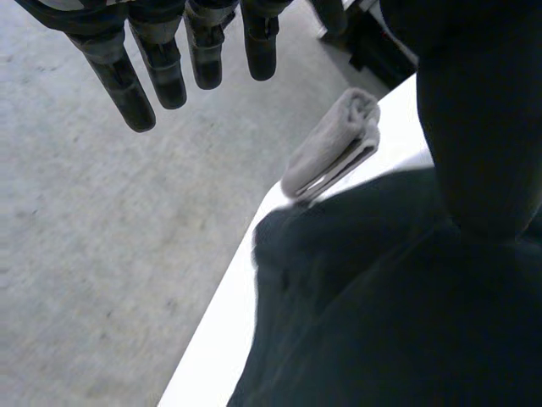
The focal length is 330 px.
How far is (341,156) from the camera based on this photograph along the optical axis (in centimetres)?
58.7

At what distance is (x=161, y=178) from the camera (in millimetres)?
803

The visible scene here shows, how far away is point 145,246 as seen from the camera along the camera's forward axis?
2.351 feet

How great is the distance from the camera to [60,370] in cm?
55.0

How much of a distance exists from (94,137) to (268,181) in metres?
0.479

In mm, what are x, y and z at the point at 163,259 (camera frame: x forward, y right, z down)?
(727, -238, 117)

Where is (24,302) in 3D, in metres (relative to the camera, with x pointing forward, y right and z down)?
(0.558, -0.419, 0.163)

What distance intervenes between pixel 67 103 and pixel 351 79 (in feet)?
4.260

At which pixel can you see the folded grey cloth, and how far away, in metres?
(334, 145), 0.573 metres

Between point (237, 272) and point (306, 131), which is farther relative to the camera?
point (306, 131)

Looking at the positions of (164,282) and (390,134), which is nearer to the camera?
(390,134)

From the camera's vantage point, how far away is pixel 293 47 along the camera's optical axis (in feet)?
4.658

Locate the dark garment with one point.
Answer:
(382, 305)

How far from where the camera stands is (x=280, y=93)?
1.234 meters

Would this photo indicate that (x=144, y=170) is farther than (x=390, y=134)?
Yes

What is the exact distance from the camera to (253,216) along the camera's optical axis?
92.5cm

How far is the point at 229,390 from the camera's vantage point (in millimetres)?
431

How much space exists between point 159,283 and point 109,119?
40.8cm

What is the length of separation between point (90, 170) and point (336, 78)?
1.204 meters
